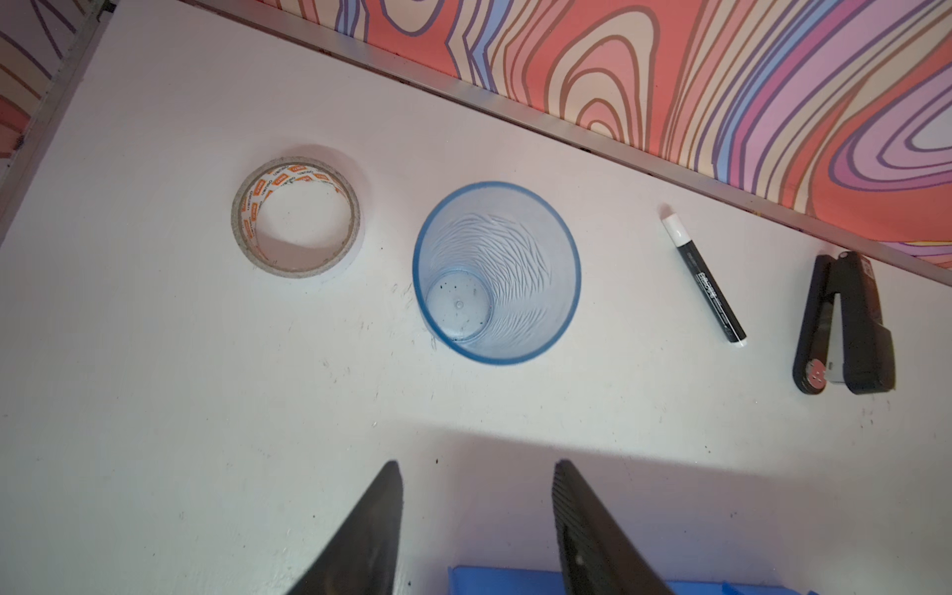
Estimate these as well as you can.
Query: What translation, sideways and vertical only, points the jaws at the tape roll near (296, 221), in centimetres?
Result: left: 14.7; up: 1.3
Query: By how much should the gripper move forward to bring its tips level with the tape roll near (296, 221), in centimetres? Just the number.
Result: 21.0
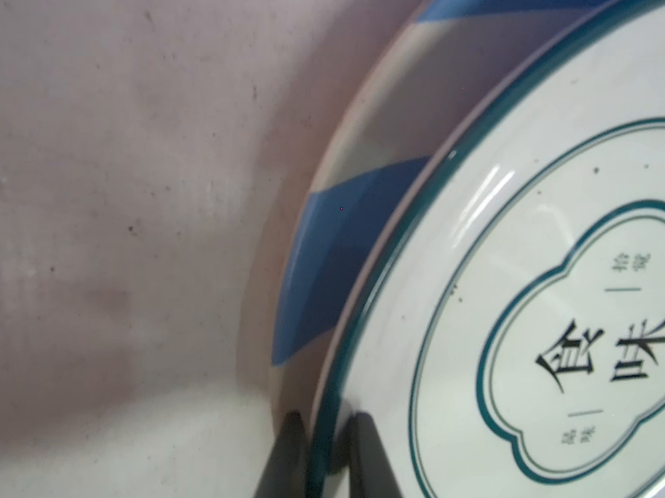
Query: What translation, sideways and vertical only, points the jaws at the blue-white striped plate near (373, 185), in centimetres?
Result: right: 1.1; up: 4.6
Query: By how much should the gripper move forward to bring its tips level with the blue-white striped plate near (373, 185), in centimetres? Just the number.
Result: 2.4
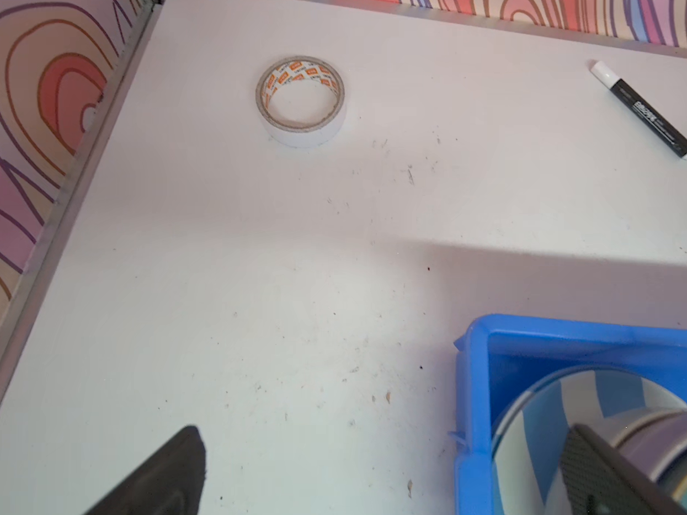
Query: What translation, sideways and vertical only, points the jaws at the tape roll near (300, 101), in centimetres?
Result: left: 8.7; up: 3.0
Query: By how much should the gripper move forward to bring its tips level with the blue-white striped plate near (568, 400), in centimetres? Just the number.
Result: 12.9
